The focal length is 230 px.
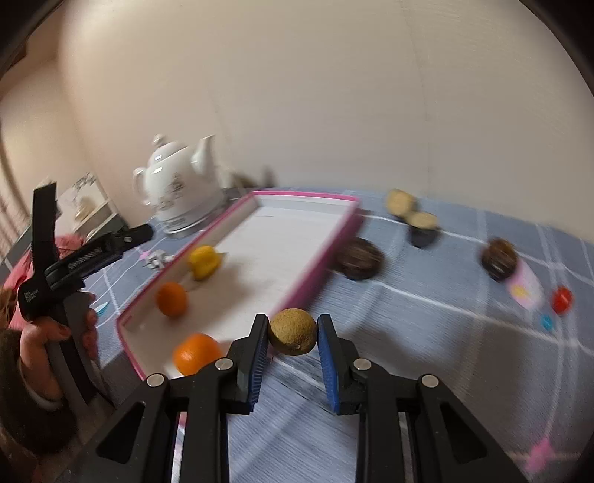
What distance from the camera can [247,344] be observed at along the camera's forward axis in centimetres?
8.8

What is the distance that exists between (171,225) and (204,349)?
12.29 inches

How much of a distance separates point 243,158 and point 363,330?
1.390 ft

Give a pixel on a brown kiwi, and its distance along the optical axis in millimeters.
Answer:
(293, 331), 109 millimeters

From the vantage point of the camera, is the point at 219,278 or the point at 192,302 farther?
the point at 219,278

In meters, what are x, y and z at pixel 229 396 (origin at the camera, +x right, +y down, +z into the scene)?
(-0.021, 0.045, 0.063)

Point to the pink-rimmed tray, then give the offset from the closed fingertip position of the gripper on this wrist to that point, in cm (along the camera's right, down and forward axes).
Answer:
(319, 277), offset (2.4, -1.9, 8.8)

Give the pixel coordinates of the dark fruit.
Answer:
[359,258]

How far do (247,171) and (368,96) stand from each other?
0.311 meters

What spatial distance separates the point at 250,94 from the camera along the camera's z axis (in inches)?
12.97

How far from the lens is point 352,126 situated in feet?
0.941

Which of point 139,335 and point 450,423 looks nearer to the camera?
point 450,423

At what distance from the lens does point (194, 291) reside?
10.51 inches

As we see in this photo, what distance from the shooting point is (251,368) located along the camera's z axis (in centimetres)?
7.3

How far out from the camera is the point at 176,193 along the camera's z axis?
13.76 inches

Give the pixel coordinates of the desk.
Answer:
(426,308)

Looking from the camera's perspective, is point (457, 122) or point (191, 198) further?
point (191, 198)

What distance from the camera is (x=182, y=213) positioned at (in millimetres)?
372

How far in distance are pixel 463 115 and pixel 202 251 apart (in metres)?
0.381

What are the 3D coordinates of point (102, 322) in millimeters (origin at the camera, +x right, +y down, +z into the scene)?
(-318, 107, 274)

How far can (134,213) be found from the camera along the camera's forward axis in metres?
1.357
